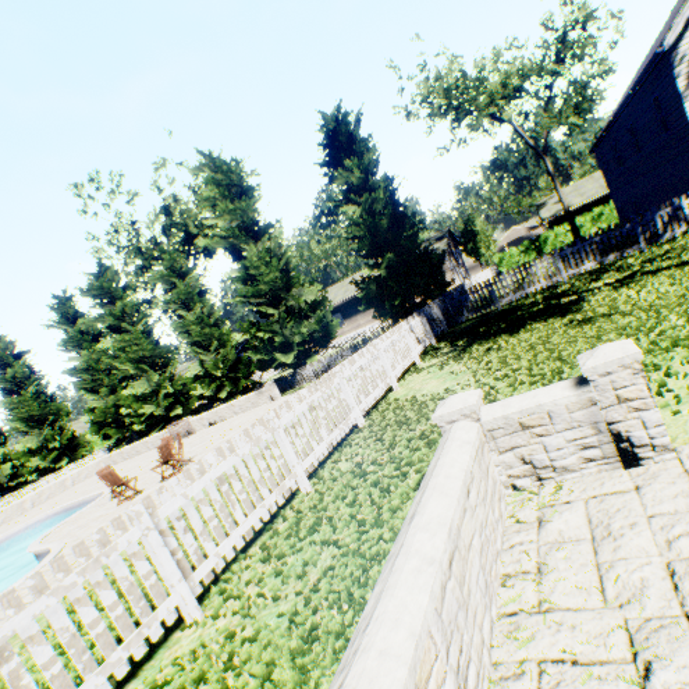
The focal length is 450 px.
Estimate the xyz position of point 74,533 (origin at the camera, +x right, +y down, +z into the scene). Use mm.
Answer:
(-7472, 5280, 12210)

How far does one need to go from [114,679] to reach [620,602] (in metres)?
4.56

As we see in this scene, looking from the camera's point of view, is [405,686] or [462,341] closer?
[405,686]

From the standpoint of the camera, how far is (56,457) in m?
33.1

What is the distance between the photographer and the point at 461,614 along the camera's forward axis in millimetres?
2334

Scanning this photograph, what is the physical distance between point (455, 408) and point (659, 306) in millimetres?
6247

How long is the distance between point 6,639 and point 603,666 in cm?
409

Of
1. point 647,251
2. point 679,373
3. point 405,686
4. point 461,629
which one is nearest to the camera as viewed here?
point 405,686

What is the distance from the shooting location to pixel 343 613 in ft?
11.5

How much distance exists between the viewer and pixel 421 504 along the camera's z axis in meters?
2.84

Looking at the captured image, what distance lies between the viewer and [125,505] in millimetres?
12814

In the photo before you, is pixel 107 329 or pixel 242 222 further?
pixel 107 329

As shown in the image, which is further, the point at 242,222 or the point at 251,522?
the point at 242,222

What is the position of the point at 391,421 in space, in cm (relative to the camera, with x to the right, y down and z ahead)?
(95, 154, 872)

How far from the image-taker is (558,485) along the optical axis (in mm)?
3853

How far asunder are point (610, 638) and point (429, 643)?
3.62 feet

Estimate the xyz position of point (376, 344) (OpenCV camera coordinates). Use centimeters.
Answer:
(85, 3, 1164)

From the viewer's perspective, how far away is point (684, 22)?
1472 cm

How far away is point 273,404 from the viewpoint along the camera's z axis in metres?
21.7

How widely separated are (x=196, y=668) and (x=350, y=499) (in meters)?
2.60

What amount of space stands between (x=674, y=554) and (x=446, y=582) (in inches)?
59.0

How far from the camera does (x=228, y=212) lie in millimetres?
24112

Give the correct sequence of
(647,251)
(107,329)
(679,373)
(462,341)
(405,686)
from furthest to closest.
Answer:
1. (107,329)
2. (647,251)
3. (462,341)
4. (679,373)
5. (405,686)
